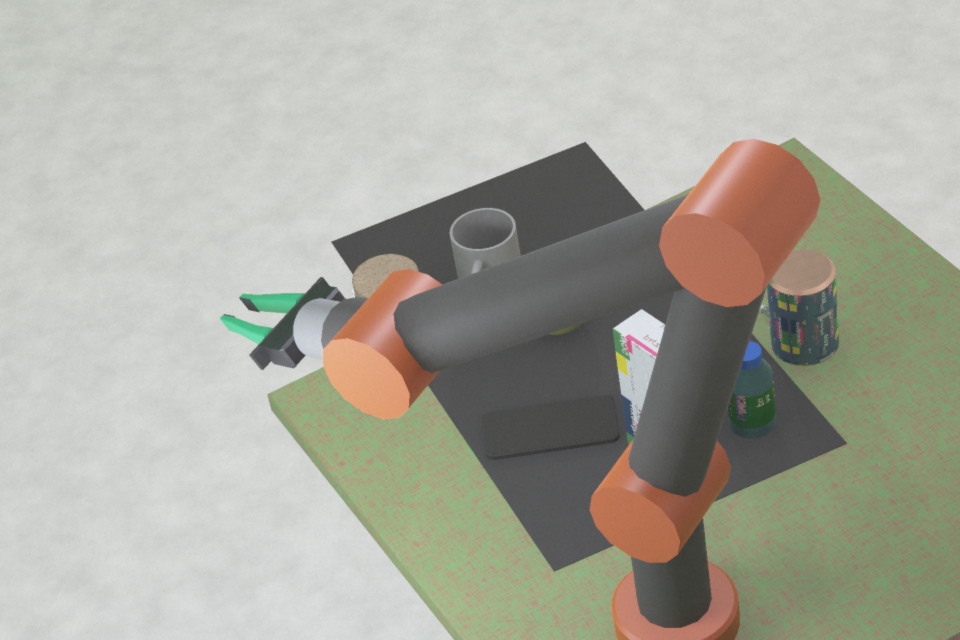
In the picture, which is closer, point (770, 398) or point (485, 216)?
point (770, 398)

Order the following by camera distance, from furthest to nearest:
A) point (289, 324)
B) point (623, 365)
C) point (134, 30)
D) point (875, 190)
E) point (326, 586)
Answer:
1. point (134, 30)
2. point (875, 190)
3. point (326, 586)
4. point (623, 365)
5. point (289, 324)

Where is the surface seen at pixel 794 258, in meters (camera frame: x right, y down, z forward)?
(0.337, -0.066, 2.561)

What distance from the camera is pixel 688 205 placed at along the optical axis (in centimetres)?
190.1

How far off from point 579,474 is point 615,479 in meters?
0.34

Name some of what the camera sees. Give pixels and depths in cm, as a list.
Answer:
- can (804, 309): 253.5 cm

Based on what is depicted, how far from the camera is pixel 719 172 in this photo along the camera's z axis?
75.67 inches

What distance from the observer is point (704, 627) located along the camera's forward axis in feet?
7.53

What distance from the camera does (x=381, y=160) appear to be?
4192 mm

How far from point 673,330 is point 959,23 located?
240.2 cm

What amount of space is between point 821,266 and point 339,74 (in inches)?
78.69

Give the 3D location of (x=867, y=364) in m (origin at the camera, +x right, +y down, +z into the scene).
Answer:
(0.418, 0.048, 2.583)

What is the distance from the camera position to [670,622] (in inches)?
90.32

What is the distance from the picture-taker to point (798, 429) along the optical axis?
252.3cm

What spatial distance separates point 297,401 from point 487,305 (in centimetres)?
64.0

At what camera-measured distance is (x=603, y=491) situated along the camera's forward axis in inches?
85.99

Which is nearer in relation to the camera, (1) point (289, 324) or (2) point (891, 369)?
(1) point (289, 324)

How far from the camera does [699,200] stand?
1.90m
